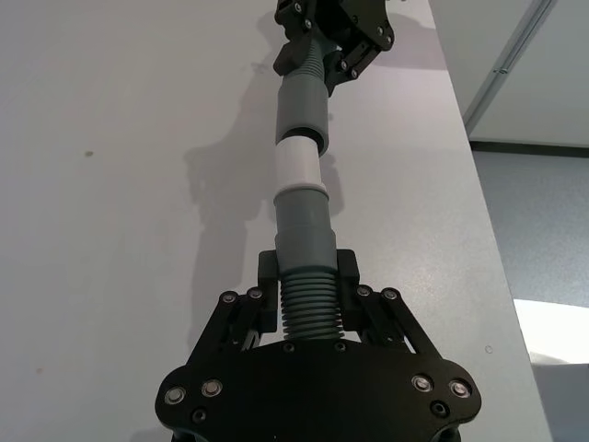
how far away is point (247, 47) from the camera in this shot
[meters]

0.357 meters

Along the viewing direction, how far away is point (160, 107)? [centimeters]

30.8 centimeters

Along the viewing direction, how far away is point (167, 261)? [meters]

0.235 meters

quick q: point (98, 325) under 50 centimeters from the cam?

yes

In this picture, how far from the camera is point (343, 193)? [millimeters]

276 millimeters

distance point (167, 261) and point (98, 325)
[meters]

0.054 meters

